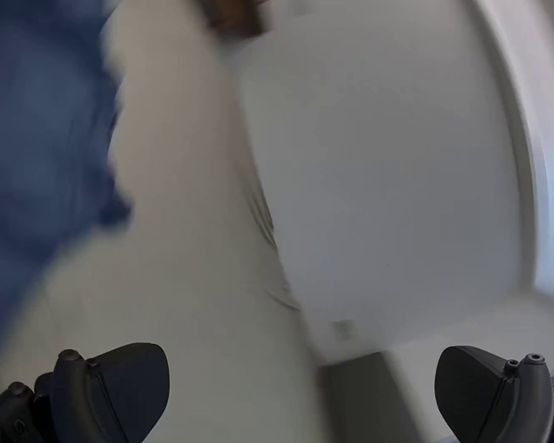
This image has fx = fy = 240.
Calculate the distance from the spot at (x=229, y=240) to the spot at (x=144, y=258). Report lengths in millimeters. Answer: 383 millimetres
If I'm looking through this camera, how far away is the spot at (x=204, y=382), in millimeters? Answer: 364 millimetres
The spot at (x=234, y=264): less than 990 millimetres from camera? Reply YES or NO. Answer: YES
